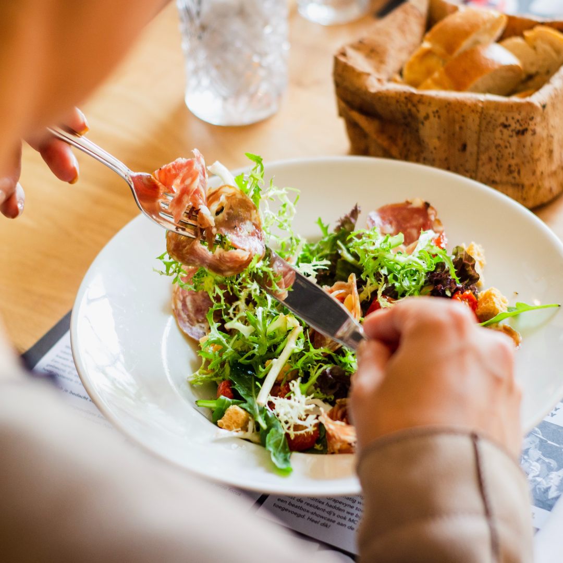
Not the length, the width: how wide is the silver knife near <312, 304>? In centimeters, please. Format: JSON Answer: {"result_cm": 2.0}
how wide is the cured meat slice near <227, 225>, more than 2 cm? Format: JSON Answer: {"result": true}
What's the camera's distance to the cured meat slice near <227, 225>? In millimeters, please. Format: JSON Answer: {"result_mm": 518}
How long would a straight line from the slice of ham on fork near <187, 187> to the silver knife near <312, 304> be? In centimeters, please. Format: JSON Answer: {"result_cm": 9.7}
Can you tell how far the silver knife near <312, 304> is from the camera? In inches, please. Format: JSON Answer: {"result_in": 20.5}
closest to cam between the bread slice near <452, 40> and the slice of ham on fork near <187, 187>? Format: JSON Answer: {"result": "slice of ham on fork"}
